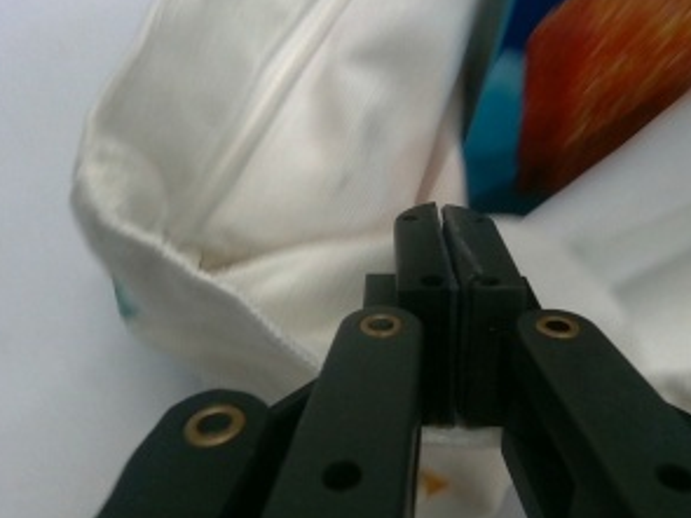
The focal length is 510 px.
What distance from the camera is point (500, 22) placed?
104mm

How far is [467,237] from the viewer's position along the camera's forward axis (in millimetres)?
98

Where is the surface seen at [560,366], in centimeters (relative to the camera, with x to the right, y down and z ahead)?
(2.9, 1.4, 6.5)

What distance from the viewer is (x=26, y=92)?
21.2 centimetres

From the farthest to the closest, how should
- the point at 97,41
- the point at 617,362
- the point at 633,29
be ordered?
the point at 97,41
the point at 633,29
the point at 617,362

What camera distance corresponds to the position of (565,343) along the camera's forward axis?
0.070m

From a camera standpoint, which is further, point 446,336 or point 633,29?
point 633,29

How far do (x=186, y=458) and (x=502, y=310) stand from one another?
0.166ft

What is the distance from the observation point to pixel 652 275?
164 mm

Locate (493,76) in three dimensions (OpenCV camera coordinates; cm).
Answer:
(3.4, -4.3, 11.5)

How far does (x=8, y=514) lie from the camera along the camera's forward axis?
141mm

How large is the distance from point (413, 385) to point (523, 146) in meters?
0.096

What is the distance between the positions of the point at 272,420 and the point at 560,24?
0.320 feet

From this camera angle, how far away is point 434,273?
0.290 ft

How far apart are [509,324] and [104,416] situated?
12.4 centimetres

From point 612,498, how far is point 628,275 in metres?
0.136

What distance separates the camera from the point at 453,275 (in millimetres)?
90

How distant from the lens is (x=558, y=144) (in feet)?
0.452

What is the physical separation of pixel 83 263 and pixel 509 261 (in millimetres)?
145

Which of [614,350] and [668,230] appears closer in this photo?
[614,350]

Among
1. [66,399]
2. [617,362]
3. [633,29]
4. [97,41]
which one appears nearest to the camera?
[617,362]

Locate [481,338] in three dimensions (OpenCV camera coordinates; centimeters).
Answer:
(2.3, 1.3, 8.2)

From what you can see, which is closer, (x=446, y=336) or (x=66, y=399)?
(x=446, y=336)
